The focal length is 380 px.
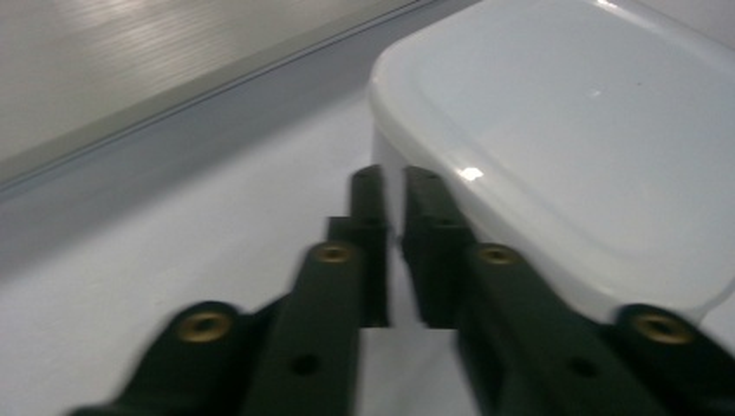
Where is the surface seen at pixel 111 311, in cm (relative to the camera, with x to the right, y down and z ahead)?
(-9.2, 3.7, 13.5)

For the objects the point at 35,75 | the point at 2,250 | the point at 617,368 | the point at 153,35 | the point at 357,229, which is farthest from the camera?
the point at 153,35

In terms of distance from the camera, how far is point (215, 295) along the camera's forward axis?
0.460 feet

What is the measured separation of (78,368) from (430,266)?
12.4cm

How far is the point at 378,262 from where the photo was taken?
0.08 meters

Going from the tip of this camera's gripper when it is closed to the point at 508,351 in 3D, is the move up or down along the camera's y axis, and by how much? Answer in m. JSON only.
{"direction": "down", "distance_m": 0.020}

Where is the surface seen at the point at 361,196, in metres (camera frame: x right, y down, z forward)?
(-0.002, -0.003, 0.098)

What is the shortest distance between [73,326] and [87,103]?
98 mm

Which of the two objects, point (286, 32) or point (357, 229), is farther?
point (286, 32)

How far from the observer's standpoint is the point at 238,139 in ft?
0.60

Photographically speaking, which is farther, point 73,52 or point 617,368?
point 73,52

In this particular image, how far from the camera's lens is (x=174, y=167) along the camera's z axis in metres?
0.17

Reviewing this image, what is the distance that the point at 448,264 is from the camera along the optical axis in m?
0.08

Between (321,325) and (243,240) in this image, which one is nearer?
(321,325)

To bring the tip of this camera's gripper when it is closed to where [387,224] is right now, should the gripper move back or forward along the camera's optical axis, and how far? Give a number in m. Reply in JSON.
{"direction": "back", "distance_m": 0.025}

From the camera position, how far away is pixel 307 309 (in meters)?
0.06

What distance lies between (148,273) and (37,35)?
0.486ft

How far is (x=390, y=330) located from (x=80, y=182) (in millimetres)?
147

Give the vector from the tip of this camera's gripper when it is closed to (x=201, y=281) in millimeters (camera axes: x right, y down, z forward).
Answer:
(-73, 26, 31)

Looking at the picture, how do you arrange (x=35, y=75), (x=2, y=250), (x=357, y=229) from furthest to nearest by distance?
(x=35, y=75) → (x=2, y=250) → (x=357, y=229)

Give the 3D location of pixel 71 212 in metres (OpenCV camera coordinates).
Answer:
(-0.122, 0.002, 0.154)

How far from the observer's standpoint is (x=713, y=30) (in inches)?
10.33

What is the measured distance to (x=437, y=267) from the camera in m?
0.08

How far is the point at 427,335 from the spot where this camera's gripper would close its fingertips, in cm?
5.3

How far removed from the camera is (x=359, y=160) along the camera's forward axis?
18.0cm

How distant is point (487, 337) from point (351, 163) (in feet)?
0.41

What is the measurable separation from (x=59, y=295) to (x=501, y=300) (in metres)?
0.15
